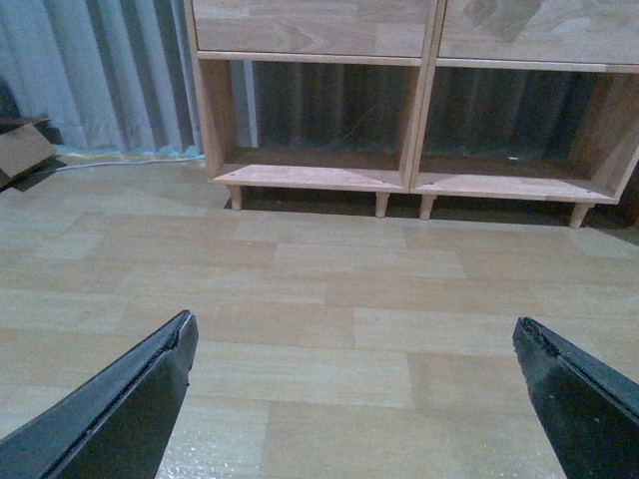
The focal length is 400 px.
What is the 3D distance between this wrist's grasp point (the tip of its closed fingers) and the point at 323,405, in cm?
62.2

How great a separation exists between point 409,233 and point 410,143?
25.8 centimetres

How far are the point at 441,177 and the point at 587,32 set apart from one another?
0.507m

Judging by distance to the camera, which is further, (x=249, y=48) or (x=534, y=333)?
(x=249, y=48)

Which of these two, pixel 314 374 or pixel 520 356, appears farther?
pixel 314 374

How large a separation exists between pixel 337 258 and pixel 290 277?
14.6 cm

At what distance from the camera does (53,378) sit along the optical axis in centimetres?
69.5

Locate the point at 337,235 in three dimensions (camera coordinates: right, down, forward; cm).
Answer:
(5.3, -2.9, 112.3)

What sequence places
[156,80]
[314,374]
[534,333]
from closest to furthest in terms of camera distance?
[534,333] < [314,374] < [156,80]

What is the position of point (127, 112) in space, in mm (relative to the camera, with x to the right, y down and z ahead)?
(-761, -528, 1569)

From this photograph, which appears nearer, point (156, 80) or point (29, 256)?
point (29, 256)

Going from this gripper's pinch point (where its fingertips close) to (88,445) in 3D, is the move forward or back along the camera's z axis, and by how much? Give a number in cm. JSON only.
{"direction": "back", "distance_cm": 3.9}

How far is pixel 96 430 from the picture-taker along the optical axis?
0.210 ft

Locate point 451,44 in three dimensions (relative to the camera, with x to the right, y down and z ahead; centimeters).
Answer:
(33.3, -50.5, 99.3)

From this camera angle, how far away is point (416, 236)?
3.738 feet

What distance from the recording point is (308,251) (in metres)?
1.049

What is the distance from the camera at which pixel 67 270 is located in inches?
37.20

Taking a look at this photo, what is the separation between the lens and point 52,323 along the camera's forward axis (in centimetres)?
80.5

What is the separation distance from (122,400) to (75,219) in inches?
50.08

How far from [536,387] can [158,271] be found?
0.968 m

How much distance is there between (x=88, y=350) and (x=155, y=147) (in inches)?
43.37

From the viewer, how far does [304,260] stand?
1.014 metres

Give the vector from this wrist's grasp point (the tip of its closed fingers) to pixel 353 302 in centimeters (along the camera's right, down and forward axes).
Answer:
(6.8, 10.7, 78.7)

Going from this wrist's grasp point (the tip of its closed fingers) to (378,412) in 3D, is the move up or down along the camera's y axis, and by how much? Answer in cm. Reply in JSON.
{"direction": "down", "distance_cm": 25.9}

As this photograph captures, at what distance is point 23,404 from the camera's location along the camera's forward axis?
0.653 metres

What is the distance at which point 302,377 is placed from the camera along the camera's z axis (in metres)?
0.717

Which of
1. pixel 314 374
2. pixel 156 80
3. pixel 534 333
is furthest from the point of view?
pixel 156 80
